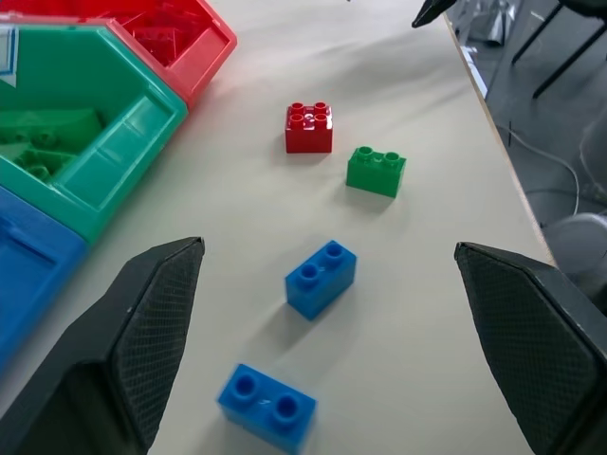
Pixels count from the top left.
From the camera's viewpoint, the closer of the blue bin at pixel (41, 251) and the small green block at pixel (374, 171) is the blue bin.
